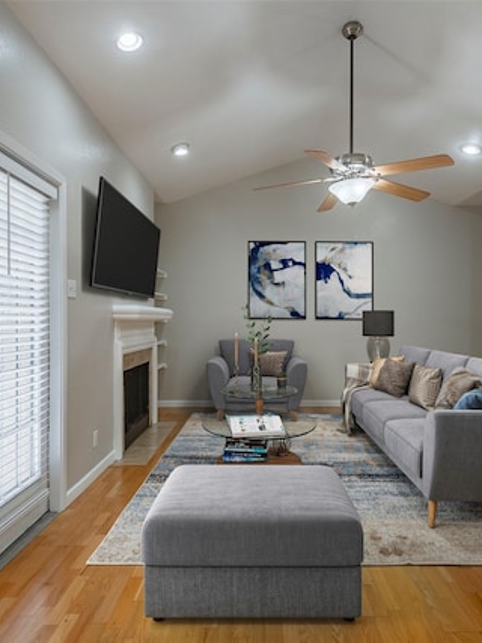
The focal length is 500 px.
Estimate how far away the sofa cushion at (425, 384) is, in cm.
391.4
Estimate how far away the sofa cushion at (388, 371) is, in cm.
475.4
